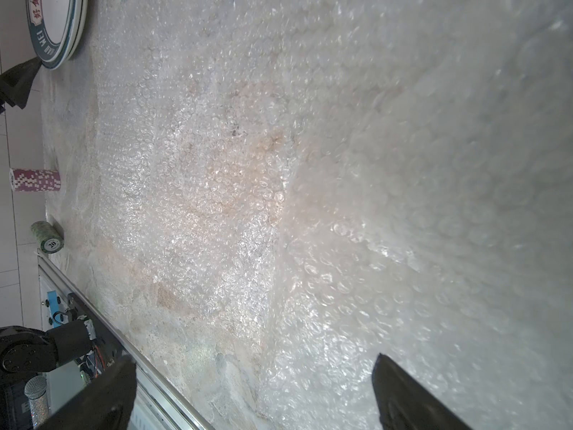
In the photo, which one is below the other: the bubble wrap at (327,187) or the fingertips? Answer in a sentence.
In the photo, the fingertips are below the bubble wrap at (327,187).
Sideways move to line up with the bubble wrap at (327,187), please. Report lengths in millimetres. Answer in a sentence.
Lining my fingers up with the bubble wrap at (327,187) takes a sideways move of 54 mm to the right.
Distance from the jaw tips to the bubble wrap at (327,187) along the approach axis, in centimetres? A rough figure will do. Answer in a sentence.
Along the tool axis, the bubble wrap at (327,187) sits beyond the tool tip by 11 cm.
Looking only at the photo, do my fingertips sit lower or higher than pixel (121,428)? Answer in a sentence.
The fingertips are higher in the photo.
